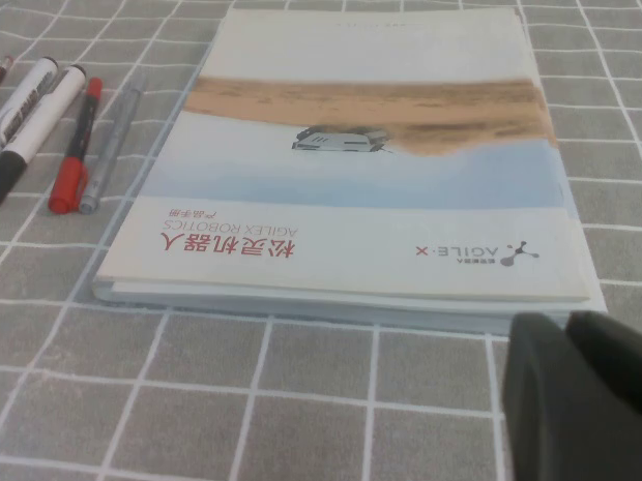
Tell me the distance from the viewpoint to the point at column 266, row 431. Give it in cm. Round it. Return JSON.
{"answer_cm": 24}
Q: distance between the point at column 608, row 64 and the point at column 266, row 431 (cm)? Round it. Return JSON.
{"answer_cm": 35}
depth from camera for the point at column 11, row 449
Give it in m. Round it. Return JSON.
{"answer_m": 0.24}
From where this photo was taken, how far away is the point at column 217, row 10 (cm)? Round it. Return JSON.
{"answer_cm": 53}
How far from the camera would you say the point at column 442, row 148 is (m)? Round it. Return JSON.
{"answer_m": 0.34}
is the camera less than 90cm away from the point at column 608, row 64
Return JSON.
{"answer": true}
